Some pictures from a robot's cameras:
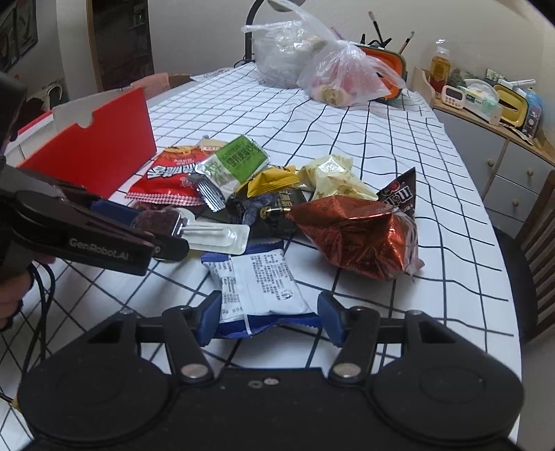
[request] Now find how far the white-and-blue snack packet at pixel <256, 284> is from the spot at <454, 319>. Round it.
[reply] Roughly 6 inches.
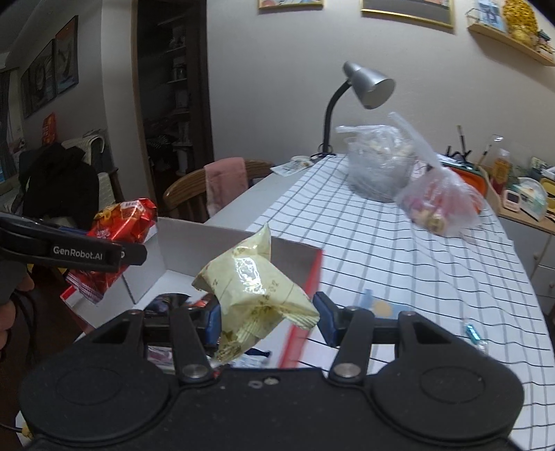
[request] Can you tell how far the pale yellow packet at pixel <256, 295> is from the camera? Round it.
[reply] I'd estimate 5 inches.
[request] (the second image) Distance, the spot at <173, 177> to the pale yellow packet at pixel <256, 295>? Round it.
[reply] Somewhere around 134 inches.
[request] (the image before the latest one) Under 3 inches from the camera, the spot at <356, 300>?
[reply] No
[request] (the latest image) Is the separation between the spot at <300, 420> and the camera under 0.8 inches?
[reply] No
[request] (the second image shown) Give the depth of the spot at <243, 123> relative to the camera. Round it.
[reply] Roughly 46 inches.
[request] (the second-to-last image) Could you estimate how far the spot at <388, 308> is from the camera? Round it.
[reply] Looks like 7 inches.
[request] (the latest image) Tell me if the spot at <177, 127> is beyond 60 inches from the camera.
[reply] Yes
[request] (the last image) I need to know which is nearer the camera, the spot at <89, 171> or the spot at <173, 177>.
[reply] The spot at <89, 171> is closer.
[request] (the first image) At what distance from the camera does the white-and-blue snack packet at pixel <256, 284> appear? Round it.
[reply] Estimated at 6 inches.
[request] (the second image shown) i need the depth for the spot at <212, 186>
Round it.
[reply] Approximately 35 inches.
